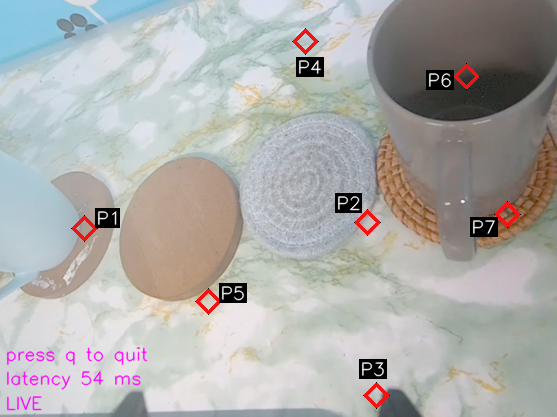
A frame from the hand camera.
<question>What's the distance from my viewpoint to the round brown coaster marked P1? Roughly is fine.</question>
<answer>39 centimetres.</answer>
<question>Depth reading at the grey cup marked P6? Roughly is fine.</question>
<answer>25 centimetres.</answer>
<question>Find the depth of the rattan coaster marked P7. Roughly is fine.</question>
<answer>27 centimetres.</answer>
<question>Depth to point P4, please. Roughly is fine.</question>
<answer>38 centimetres.</answer>
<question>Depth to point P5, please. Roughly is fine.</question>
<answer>33 centimetres.</answer>
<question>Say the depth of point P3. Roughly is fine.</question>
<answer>27 centimetres.</answer>
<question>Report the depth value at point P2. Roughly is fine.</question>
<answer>31 centimetres.</answer>
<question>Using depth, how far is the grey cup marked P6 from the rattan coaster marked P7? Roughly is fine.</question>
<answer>8 centimetres.</answer>
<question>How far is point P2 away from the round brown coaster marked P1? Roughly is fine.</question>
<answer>24 centimetres.</answer>
